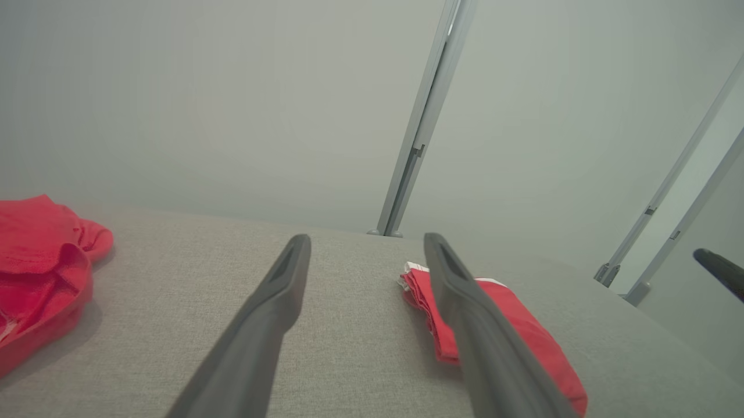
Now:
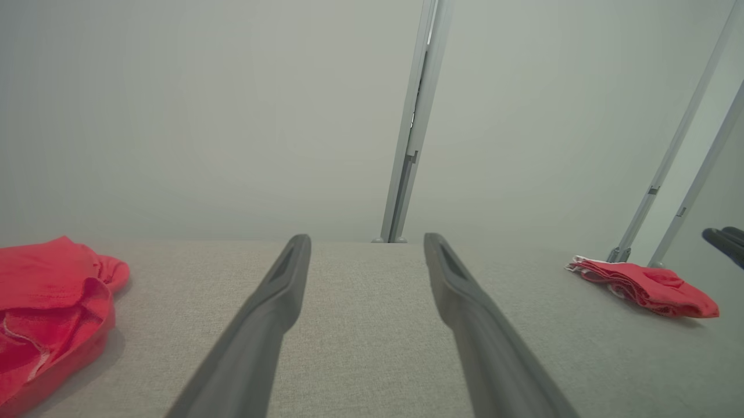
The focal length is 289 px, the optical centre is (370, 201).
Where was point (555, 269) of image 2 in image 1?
[552, 280]
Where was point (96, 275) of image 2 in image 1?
[76, 241]
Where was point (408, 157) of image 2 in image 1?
[414, 150]
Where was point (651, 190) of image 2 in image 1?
[648, 210]
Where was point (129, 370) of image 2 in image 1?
[104, 348]
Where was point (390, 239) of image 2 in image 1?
[386, 232]
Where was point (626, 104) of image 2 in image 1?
[636, 122]
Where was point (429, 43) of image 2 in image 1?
[449, 34]
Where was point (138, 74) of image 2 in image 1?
[140, 31]
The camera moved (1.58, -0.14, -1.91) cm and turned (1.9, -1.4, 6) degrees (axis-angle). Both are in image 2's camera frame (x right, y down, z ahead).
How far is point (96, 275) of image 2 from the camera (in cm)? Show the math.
In image 1: (76, 241)
Lens distortion: too large to triangulate
Estimated depth ~ 26.9 cm
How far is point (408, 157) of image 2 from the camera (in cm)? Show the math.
In image 1: (414, 150)
Lens distortion: small
With the camera's turn undone = (414, 150) rotated by (-1.9, 1.4, -6) degrees = (416, 155)
Parallax in x = 416 - 408 = 8 px, too small to triangulate
Estimated depth ~ 76.8 cm
